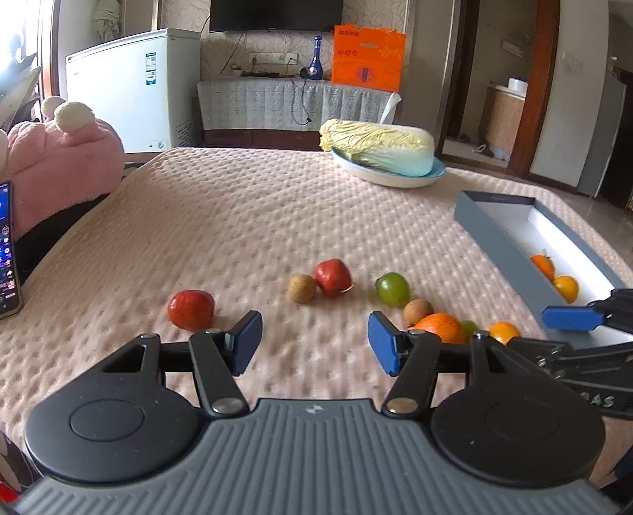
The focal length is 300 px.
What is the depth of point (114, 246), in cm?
27.4
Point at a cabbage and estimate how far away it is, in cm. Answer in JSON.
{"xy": [377, 146], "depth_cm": 45.3}
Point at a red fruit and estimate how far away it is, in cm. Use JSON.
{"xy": [191, 309], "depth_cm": 19.1}
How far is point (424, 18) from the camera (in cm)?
153.6
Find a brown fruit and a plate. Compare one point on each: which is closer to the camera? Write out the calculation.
Brown fruit: at (301, 288), depth ≈ 23.2 cm
Plate: at (395, 180), depth ≈ 42.2 cm
Depths: 23.2 < 42.2
Answer: brown fruit
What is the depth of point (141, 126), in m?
1.456
